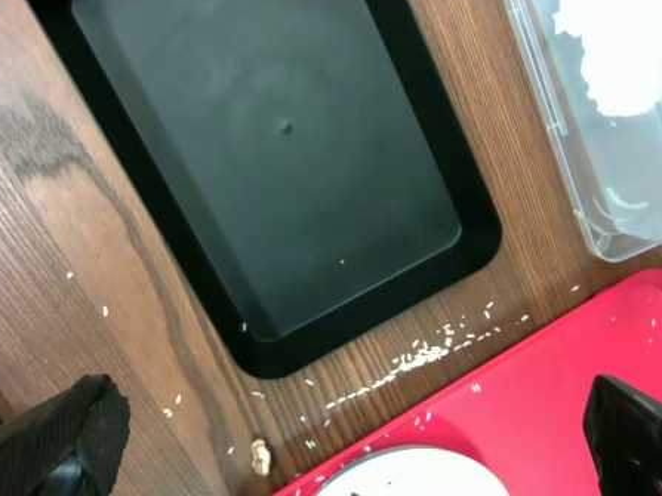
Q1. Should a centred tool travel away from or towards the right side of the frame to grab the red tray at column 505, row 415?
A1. Towards

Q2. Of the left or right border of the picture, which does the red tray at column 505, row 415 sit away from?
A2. Left

